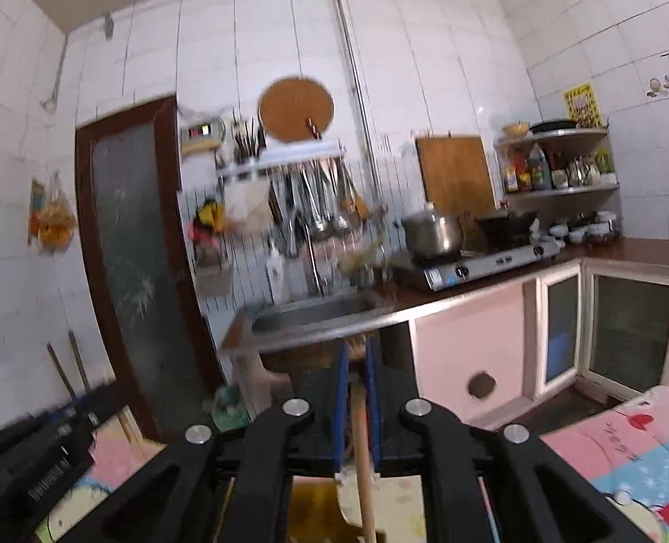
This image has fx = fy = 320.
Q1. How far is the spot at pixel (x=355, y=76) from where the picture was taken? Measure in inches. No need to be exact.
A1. 56 inches

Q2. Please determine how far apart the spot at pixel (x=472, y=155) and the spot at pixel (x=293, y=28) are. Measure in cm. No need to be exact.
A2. 122 centimeters

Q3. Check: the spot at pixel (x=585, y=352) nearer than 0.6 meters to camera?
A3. no

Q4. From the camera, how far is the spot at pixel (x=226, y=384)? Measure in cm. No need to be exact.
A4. 149 centimeters

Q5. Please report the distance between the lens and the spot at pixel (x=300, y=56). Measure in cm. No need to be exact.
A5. 137 centimeters

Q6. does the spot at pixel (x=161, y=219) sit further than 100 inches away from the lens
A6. no

